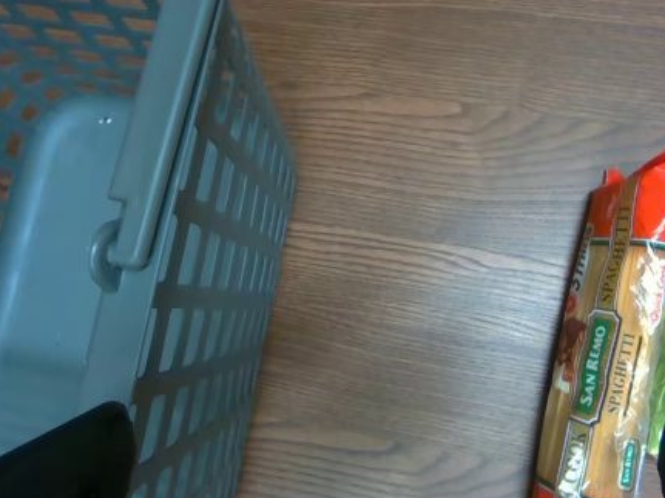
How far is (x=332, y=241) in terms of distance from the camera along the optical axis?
0.427 meters

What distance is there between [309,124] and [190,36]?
28.6cm

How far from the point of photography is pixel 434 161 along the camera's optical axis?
1.375ft

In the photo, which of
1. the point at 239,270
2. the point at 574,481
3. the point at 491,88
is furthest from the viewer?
the point at 491,88

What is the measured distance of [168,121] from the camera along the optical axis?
0.524ft

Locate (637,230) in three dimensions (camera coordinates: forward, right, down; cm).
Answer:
(32.0, 20.8, -1.3)

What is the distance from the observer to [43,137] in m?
0.461

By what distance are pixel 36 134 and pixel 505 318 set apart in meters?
0.425

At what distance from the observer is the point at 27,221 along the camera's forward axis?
45.6cm

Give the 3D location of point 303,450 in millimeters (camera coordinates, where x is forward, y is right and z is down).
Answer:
(407, -23, 163)

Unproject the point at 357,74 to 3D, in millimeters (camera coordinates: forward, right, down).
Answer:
(443, 23, -154)

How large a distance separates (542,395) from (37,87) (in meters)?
0.472

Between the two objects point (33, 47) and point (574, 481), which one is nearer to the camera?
point (574, 481)

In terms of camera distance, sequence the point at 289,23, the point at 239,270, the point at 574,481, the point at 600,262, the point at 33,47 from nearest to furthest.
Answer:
the point at 239,270 < the point at 574,481 < the point at 600,262 < the point at 33,47 < the point at 289,23

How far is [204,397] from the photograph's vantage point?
0.271 meters

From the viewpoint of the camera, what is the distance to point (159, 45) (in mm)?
164

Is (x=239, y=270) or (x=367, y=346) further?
(x=367, y=346)

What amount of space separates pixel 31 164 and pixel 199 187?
32.0 centimetres

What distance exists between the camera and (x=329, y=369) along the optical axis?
41.2 centimetres

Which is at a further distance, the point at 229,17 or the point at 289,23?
the point at 289,23

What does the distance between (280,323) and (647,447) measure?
0.959 ft

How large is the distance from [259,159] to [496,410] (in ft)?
0.859

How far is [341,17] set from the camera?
17.88 inches
